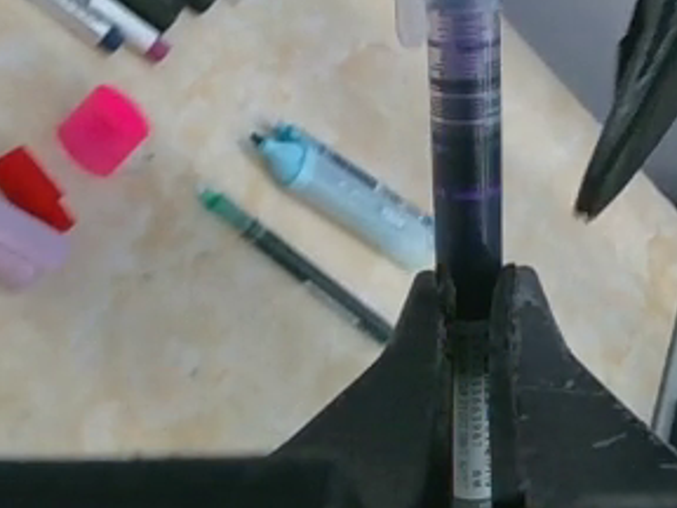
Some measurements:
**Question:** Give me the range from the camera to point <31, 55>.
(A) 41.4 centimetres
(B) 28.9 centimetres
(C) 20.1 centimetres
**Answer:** A

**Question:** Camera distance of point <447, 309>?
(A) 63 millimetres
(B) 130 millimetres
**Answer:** B

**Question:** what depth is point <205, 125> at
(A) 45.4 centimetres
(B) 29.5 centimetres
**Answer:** A

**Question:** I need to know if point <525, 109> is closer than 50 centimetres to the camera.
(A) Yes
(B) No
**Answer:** B

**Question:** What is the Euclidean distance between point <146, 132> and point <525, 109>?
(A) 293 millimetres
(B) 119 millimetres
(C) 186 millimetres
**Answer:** A

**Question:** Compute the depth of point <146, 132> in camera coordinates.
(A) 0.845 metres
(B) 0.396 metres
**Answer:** B

